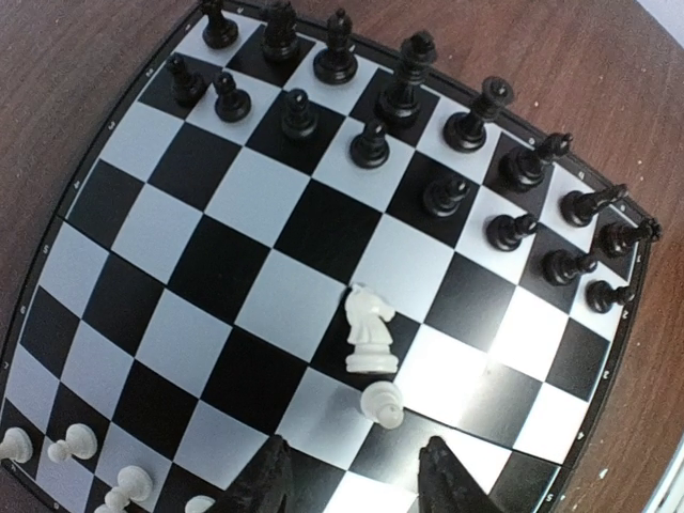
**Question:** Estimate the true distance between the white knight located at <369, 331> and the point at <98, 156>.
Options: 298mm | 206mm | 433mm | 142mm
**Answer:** 142mm

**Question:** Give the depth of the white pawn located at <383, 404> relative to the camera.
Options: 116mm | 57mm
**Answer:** 116mm

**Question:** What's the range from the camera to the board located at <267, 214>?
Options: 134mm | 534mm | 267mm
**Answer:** 134mm

